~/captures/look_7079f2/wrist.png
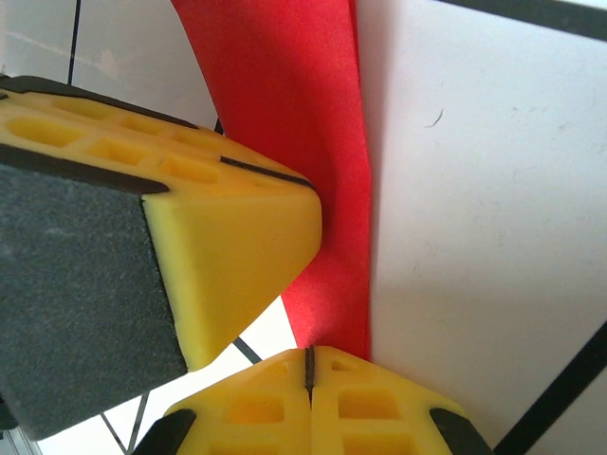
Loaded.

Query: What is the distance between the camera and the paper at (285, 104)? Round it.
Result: 9 centimetres
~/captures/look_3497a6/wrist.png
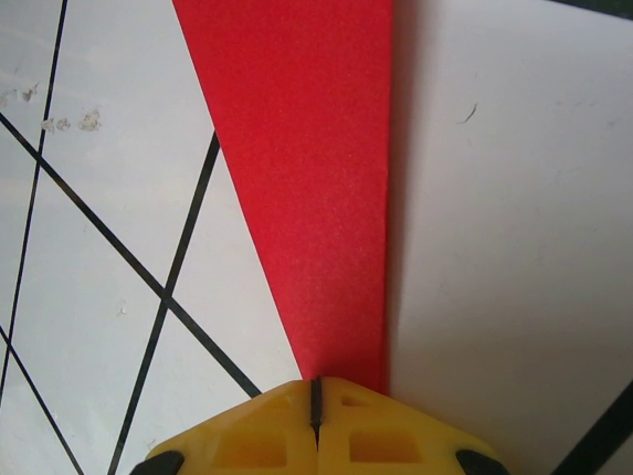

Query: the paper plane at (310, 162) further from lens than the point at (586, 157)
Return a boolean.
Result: True
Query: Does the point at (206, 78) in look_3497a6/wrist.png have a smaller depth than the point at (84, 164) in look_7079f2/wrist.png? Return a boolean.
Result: False
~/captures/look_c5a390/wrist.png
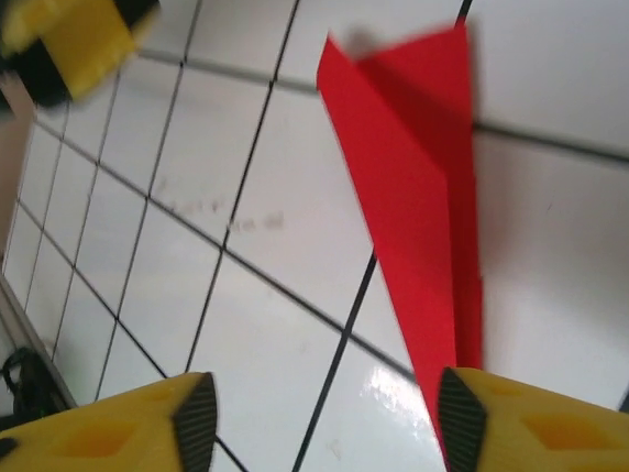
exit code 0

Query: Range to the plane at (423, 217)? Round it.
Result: 17 centimetres
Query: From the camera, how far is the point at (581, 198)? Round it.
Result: 14 centimetres
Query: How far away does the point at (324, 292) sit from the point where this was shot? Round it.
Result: 21 centimetres
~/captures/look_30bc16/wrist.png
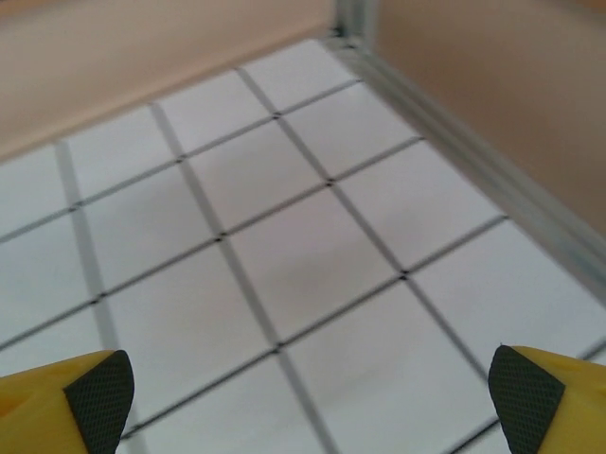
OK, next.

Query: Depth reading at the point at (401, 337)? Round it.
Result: 24 centimetres
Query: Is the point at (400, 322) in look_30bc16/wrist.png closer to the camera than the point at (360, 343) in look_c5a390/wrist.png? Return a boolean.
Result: False
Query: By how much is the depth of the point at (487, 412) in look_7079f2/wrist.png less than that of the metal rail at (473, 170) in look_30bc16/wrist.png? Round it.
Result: 24 centimetres
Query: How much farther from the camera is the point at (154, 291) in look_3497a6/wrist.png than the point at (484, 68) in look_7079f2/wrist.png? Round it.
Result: 7 centimetres
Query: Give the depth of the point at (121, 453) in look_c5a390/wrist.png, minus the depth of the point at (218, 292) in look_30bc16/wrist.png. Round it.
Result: -21 centimetres
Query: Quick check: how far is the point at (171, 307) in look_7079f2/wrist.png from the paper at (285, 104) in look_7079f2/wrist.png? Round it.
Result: 5 centimetres
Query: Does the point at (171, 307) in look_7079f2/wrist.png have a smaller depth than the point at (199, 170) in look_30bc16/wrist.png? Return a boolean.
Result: True
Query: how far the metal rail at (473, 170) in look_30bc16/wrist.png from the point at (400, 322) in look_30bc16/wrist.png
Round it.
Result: 15 centimetres
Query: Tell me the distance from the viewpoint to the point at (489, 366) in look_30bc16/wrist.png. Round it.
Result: 23 centimetres
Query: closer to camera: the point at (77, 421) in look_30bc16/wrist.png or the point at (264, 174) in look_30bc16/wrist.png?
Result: The point at (77, 421) in look_30bc16/wrist.png
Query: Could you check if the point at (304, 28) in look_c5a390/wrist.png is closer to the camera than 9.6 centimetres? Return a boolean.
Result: False
